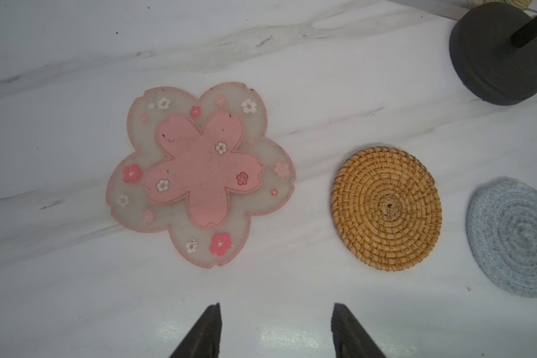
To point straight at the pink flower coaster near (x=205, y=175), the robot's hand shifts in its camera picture up.
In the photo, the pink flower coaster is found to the left of the gripper.
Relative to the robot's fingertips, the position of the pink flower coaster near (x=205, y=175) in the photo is higher.
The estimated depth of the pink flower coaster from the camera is 192 mm.
